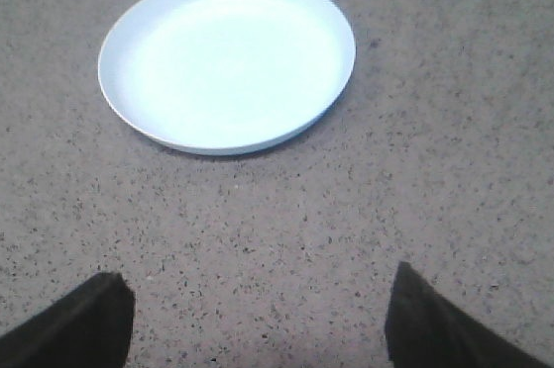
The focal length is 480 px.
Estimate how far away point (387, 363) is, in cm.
24.6
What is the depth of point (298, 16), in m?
0.39
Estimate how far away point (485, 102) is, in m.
0.33
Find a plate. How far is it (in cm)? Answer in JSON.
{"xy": [214, 67], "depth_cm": 36.9}
